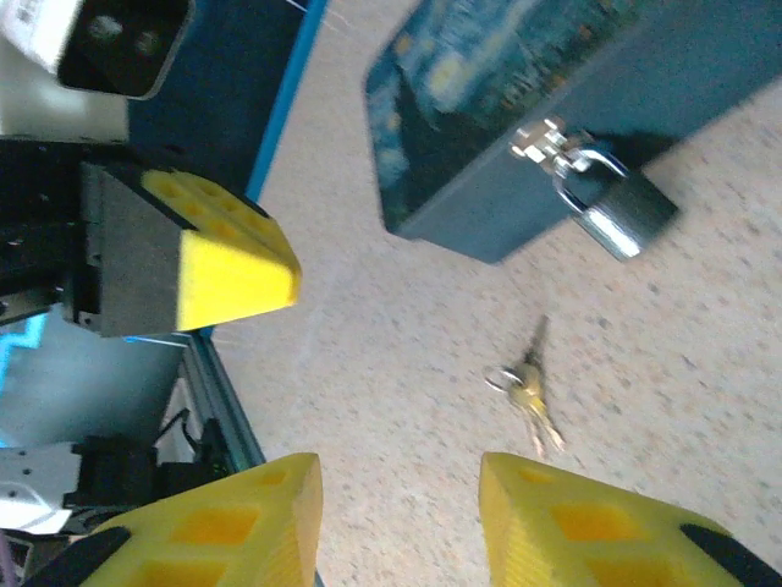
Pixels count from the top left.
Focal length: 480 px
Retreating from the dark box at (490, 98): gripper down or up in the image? down
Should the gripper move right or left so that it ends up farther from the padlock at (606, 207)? left
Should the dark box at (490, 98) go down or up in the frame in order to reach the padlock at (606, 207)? down
